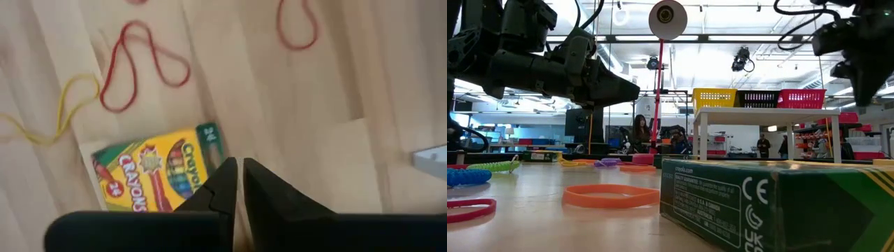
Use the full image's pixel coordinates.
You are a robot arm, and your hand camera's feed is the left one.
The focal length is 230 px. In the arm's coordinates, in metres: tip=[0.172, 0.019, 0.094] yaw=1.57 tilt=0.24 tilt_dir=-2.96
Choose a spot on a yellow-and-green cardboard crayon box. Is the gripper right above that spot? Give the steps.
Yellow-and-green cardboard crayon box: at (157, 174)
Spot straight below the gripper: (238, 132)
Gap right in the picture ≈ -0.071 m
Gap up in the picture ≈ -0.033 m
Picture right, in the arm's axes = (cos(yaw), sin(yaw)) = (cos(1.57), sin(1.57)) = (0.001, 1.000)
Picture up, in the arm's axes = (-sin(yaw), cos(yaw)) = (-1.000, 0.001)
Move = gap right × picture right + gap up × picture up = -0.071 × (0.001, 1.000) + (-0.033) × (-1.000, 0.001) = (0.033, -0.071) m
Target = tip + move = (0.172, 0.019) + (0.033, -0.071) = (0.205, -0.052) m
Distance to move = √(0.033² + (-0.071)²) = 0.078 m
Lined up (within 0.02 m)? 0.078 ≥ 0.02, so no
